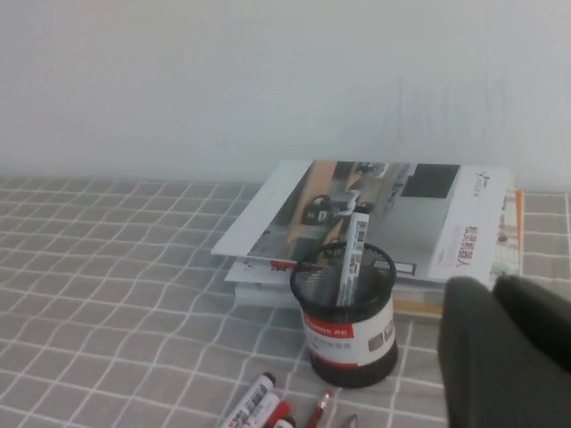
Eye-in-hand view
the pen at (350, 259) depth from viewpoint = 468 millimeters.
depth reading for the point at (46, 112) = 898 millimeters.
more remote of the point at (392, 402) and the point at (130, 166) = The point at (130, 166).
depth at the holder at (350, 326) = 447 millimeters.
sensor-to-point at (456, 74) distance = 639 millimeters.
